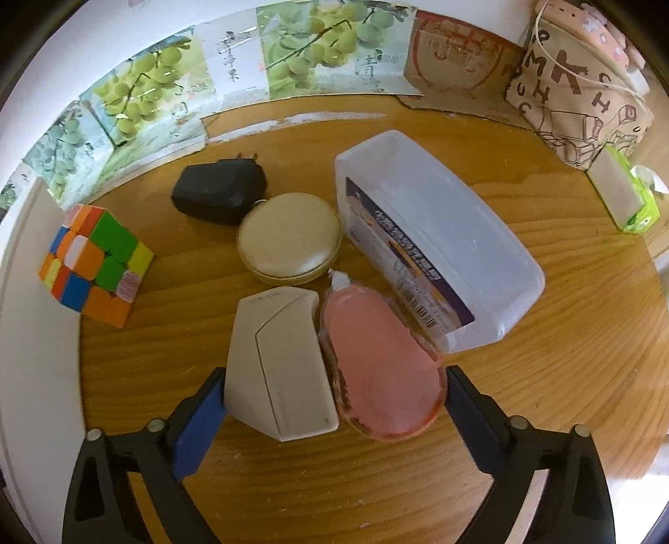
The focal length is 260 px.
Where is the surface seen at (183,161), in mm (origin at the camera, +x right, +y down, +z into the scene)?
(-134, -115, 172)

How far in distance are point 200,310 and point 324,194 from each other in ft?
0.337

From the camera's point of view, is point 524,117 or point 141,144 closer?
point 141,144

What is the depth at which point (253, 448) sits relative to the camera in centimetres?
10.5

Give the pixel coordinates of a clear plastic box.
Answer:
[435, 234]

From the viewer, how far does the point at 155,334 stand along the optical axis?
122 mm

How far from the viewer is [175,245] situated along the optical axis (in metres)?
0.142

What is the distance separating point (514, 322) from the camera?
71 mm

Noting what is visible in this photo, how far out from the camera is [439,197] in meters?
0.081

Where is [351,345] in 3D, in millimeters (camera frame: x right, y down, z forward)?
(5, 20, 100)

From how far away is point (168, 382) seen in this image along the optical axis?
114mm

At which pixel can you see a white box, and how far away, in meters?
(280, 368), 0.091 meters

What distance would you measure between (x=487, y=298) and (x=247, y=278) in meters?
0.116

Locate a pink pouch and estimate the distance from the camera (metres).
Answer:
(380, 364), 0.096 metres

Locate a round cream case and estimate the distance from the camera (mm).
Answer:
[289, 238], 125 mm

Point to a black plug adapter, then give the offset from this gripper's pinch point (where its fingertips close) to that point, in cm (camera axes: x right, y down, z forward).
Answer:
[220, 191], offset (-6.8, -9.5, -0.2)

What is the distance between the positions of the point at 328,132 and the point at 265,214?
106 millimetres

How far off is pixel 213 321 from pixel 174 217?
8.7cm

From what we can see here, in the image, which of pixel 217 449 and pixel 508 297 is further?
pixel 217 449

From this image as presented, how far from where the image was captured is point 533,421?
107 millimetres

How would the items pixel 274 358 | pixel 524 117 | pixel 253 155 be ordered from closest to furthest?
pixel 274 358
pixel 253 155
pixel 524 117

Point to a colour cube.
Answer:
(94, 263)

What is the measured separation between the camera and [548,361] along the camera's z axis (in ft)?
0.388
